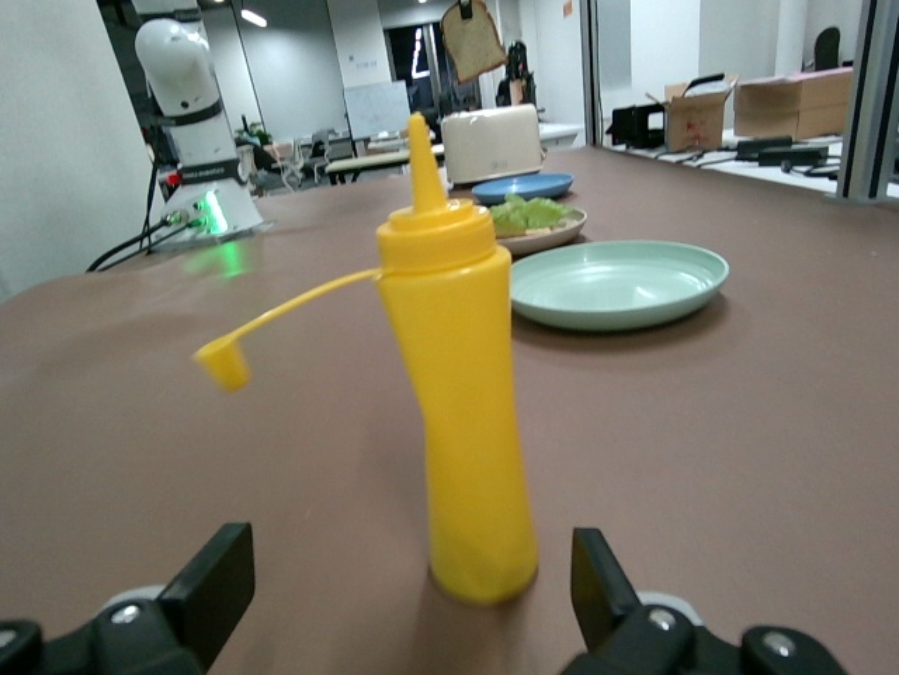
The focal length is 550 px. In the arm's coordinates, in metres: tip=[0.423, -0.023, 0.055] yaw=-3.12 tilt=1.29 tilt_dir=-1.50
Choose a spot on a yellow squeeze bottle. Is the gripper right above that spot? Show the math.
Yellow squeeze bottle: at (441, 280)
Where the gripper would land: (449, 672)
Gap right in the picture ~ 0.020 m
Gap up in the picture ~ 0.026 m
Picture right, in the arm's axes = (cos(yaw), sin(yaw)) = (cos(-3.12), sin(-3.12)) = (-1.000, -0.022)
Picture up, in the arm's axes = (-sin(yaw), cos(yaw)) = (0.022, -1.000)
Move = gap right * picture right + gap up * picture up = 0.020 * (-1.000, -0.022) + 0.026 * (0.022, -1.000) = (-0.019, -0.026) m
Target = tip + move = (0.423, -0.023) + (-0.019, -0.026) = (0.404, -0.049) m
Length of the move = sqrt((-0.019)**2 + (-0.026)**2) = 0.032 m
Lined up (within 0.02 m)? 0.032 >= 0.02, so no
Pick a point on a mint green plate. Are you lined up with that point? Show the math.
Mint green plate: at (604, 284)
Where the gripper would land: (449, 672)
Gap right in the picture ~ 0.150 m
Gap up in the picture ~ 0.362 m
Picture right, in the arm's axes = (cos(yaw), sin(yaw)) = (cos(-3.12), sin(-3.12)) = (-1.000, -0.022)
Picture up, in the arm's axes = (-sin(yaw), cos(yaw)) = (0.022, -1.000)
Move = gap right * picture right + gap up * picture up = 0.150 * (-1.000, -0.022) + 0.362 * (0.022, -1.000) = (-0.142, -0.365) m
Target = tip + move = (0.423, -0.023) + (-0.142, -0.365) = (0.281, -0.388) m
Length of the move = sqrt((-0.142)**2 + (-0.365)**2) = 0.392 m
Lined up (within 0.02 m)? 0.392 >= 0.02, so no
